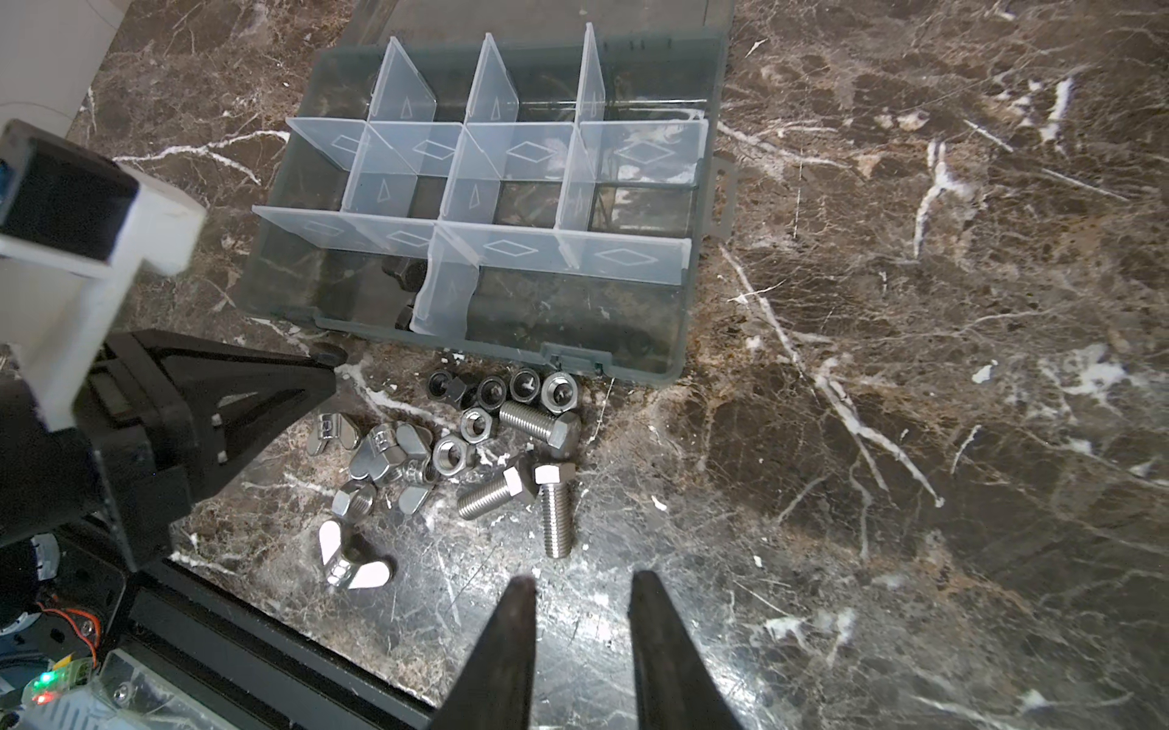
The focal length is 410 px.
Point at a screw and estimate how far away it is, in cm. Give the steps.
Pixel: (558, 432)
Endpoints: (510, 401), (577, 440)
Size in the image = √((577 - 510)² + (440 - 401)²) = 78 px
True size ≈ 4.9 cm
Distance = focal length × true size / size in the image = 410 × 4.9 / 78 = 25.8 cm
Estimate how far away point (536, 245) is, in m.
0.24
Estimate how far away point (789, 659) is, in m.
0.21
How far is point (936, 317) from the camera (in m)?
0.22
